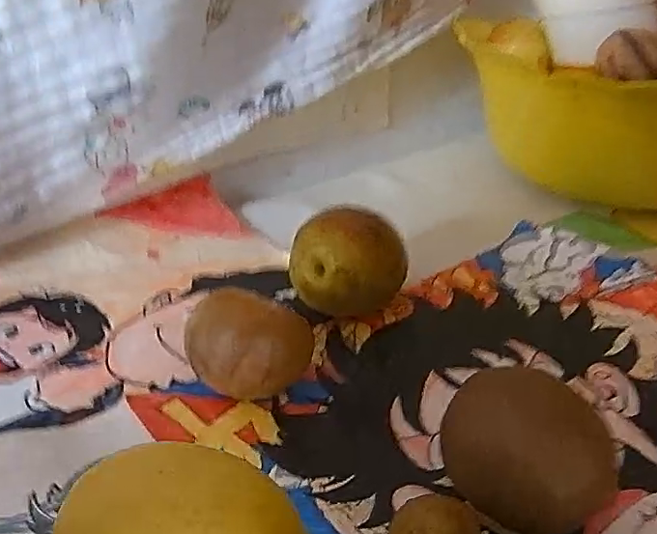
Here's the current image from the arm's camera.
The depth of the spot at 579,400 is 22.3 cm.
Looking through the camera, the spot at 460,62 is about 53.2 cm away.
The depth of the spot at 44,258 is 38.6 cm.
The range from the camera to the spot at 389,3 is 44.1 cm.
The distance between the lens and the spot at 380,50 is 45.7 cm.
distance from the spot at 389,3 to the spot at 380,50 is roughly 3.3 cm
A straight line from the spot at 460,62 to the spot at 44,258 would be 33.5 cm long.
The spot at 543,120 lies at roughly 42.3 cm from the camera.
